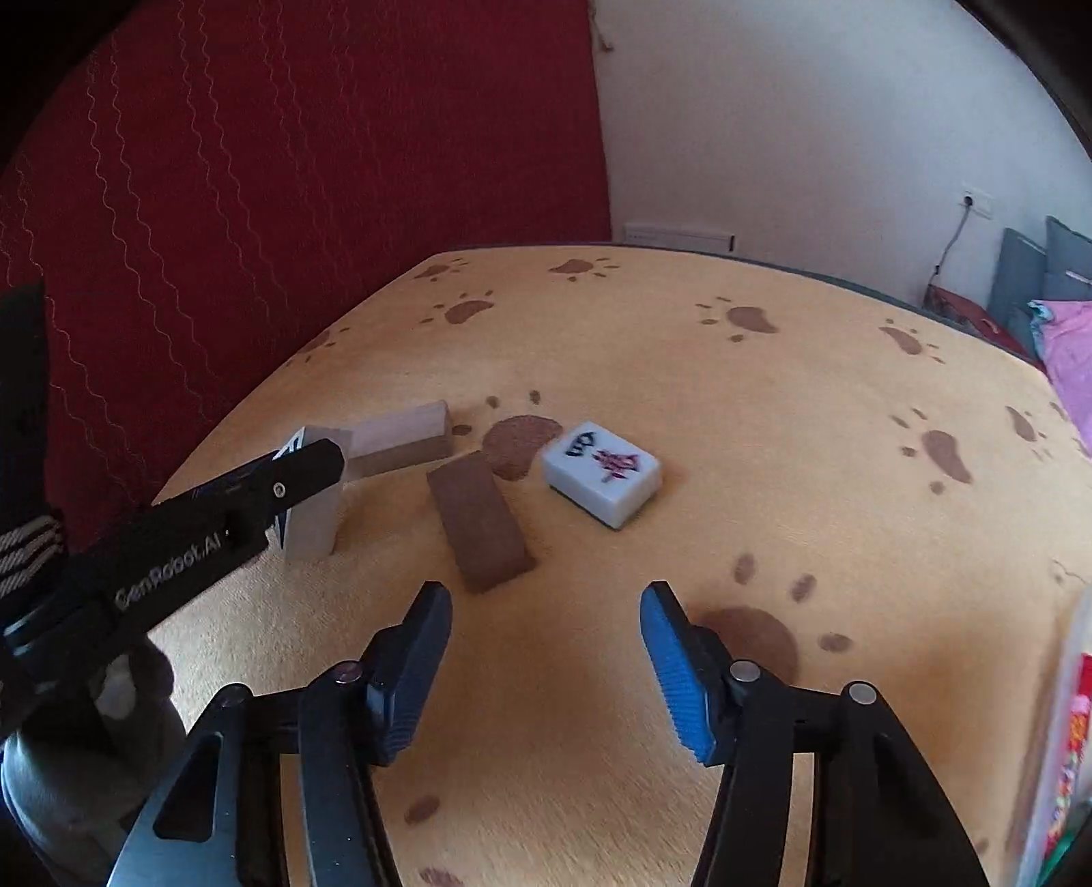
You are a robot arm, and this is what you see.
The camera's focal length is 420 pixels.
Question: Does the dark brown block @ <486, 543> fit in 5 cm of space side to side?
Answer: Yes.

